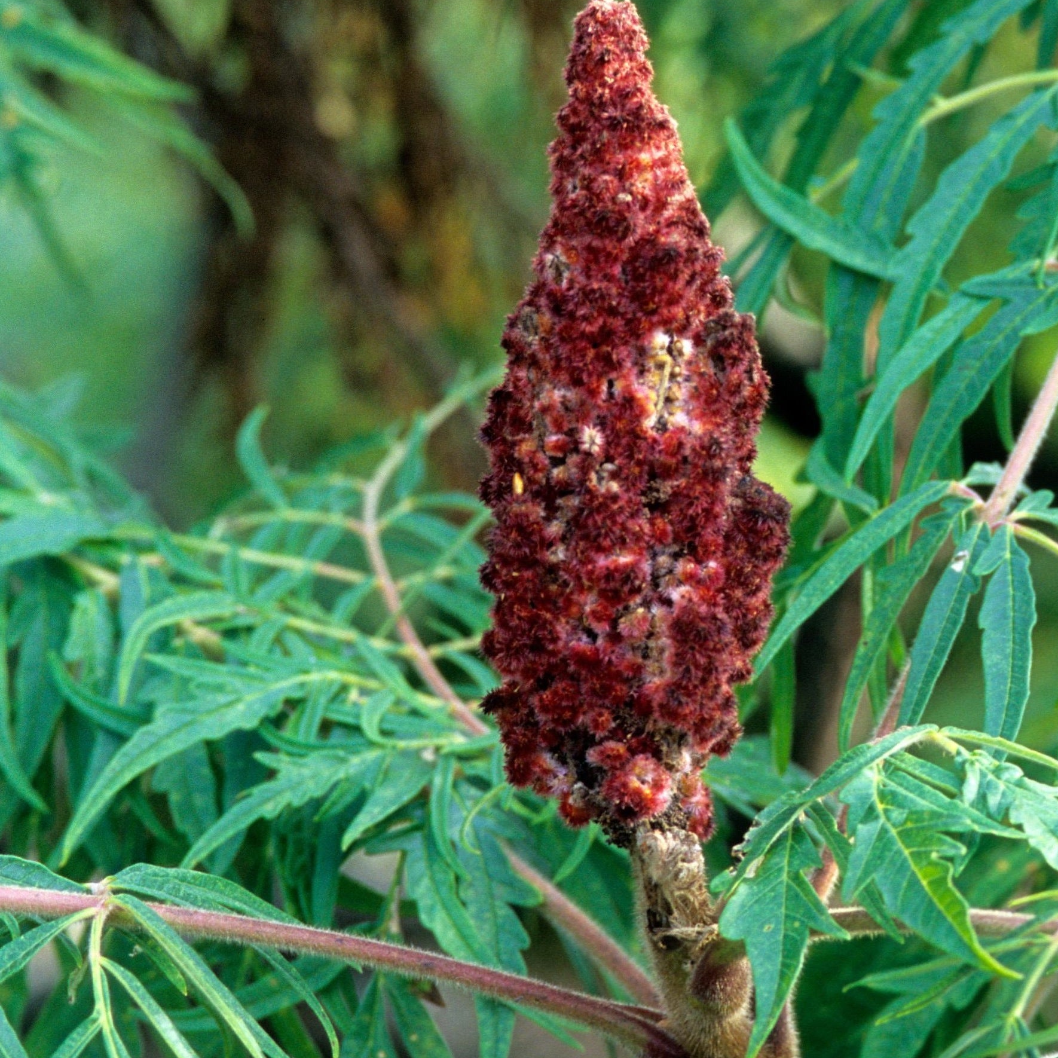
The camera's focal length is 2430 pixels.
For this image, determine the depth of the fuzzy red drupe at 622,467.
(A) 0.25 metres
(B) 0.45 metres

B

i need the depth for the surface at 89,905
(A) 1.69 metres
(B) 0.44 metres
(C) 0.86 metres
(D) 0.22 metres

B

How far is the surface at 725,605 from where the picture was taken?
(A) 0.94 metres
(B) 0.46 metres

B

